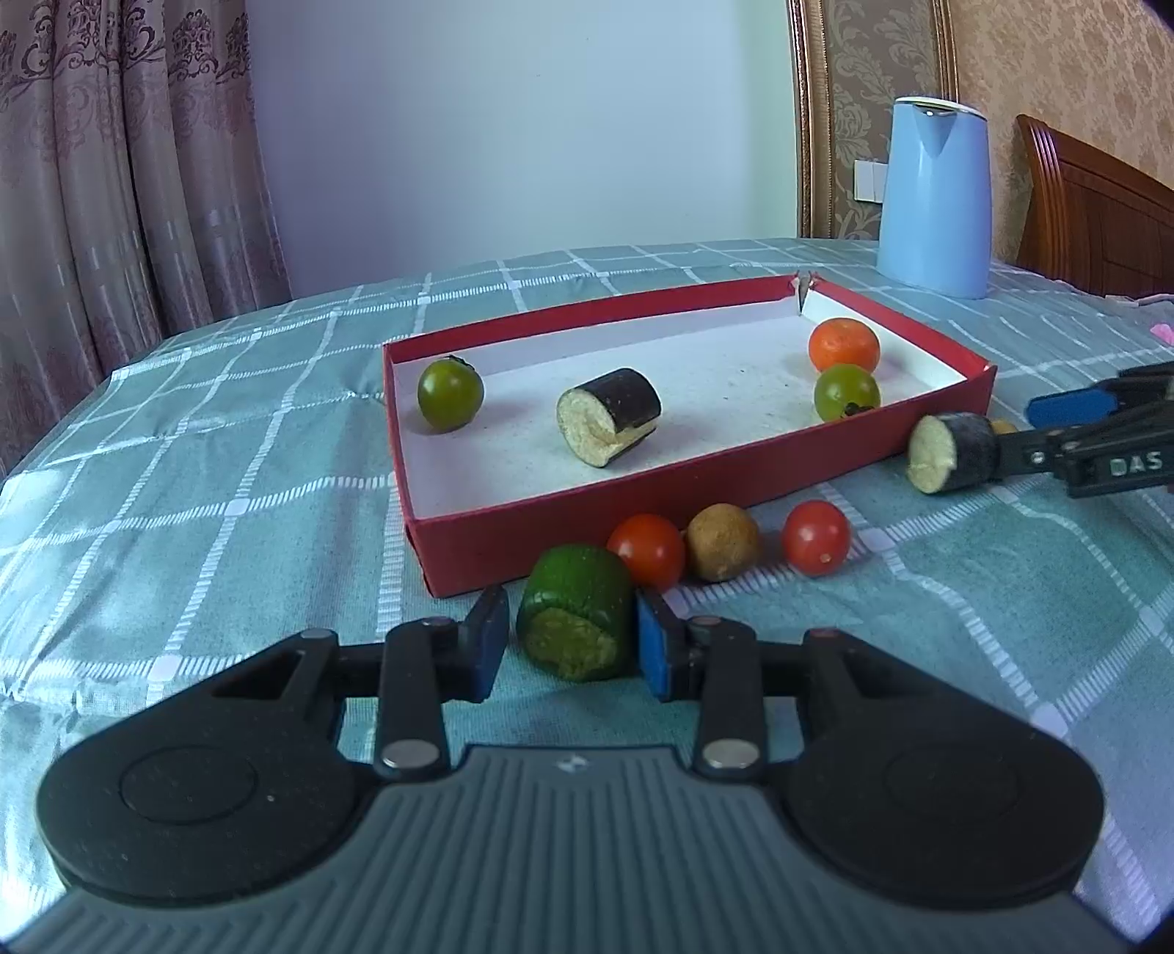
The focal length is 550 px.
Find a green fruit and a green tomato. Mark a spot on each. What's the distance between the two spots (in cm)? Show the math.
Green fruit: pixel (577, 601), depth ≈ 13.4 cm
Green tomato: pixel (450, 392), depth ≈ 26.9 cm
Difference in the image plane ≈ 9.4 cm
Depth difference = 26.9 - 13.4 = 13.5 cm
Distance = √(difference in the image plane² + depth difference²) = √(9.4² + 13.5²) = 16.5 cm
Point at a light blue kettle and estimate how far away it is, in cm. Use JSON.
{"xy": [935, 213], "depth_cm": 46.4}
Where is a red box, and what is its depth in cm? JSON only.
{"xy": [475, 538], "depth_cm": 17.0}
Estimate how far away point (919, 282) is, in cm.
51.2
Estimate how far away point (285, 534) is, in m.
0.21
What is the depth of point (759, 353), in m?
0.34
